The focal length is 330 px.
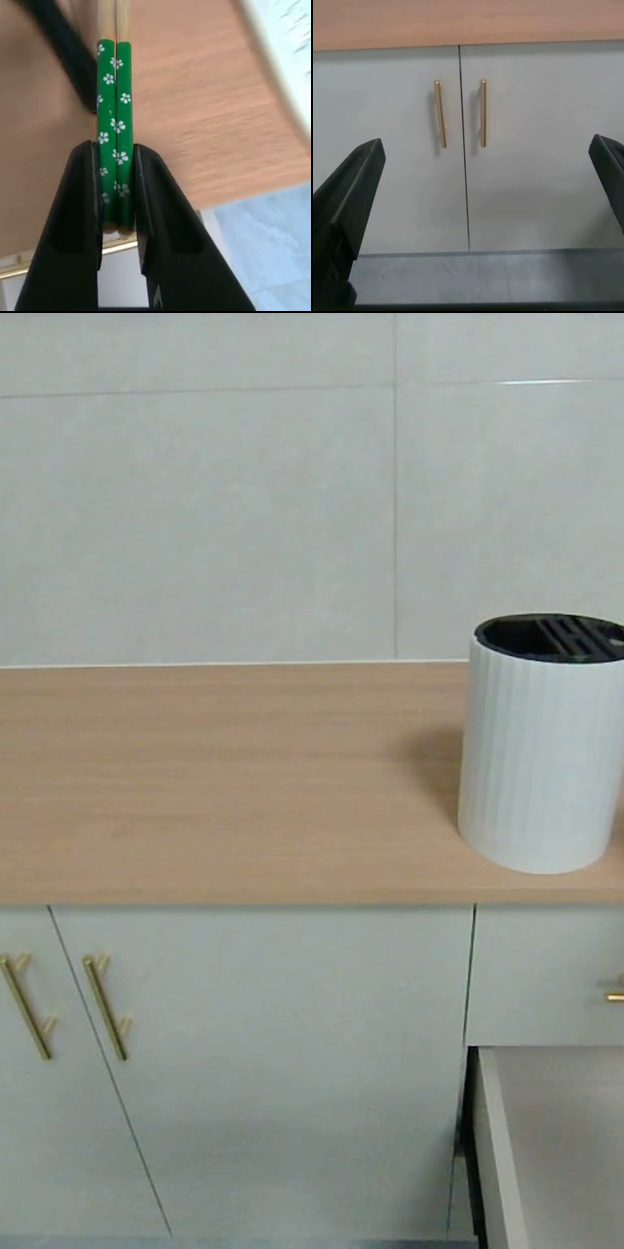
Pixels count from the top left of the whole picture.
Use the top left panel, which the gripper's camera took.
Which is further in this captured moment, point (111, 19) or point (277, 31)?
point (277, 31)

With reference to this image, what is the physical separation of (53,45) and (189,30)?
0.087 meters

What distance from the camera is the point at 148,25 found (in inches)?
8.42

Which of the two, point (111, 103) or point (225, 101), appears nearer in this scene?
point (111, 103)

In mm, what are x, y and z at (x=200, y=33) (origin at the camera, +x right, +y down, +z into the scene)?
(27, -77, 215)

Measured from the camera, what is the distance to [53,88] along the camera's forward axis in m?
0.198

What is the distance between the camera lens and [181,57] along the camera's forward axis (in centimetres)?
21.0

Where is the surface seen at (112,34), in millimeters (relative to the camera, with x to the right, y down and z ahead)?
(-20, -54, 146)

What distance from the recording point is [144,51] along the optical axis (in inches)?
8.25

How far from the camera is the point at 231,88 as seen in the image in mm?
207

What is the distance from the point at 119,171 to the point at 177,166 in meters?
0.076

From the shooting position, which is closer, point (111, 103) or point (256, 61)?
point (111, 103)

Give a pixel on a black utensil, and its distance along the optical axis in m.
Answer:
(58, 32), 0.195 m

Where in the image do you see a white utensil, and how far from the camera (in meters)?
(300, 65), 0.213 meters

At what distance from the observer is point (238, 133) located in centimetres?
20.2

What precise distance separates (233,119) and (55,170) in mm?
108

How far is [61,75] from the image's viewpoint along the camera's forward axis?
0.201 meters

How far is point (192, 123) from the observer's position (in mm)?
199

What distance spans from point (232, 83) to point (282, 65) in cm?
3.0
